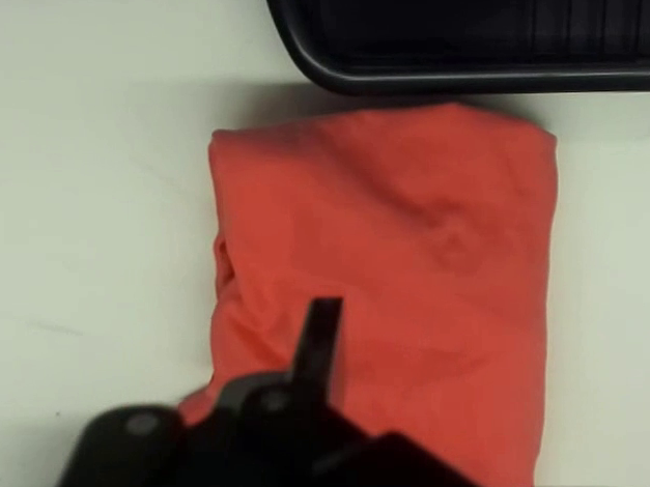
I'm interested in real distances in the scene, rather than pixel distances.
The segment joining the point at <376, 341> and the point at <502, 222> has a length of 3.3 inches.
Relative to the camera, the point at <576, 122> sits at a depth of 15.1 inches.
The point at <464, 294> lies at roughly 14.0 inches from the camera.
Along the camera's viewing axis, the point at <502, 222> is 13.9 inches out.
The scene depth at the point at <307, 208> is 13.7 inches.
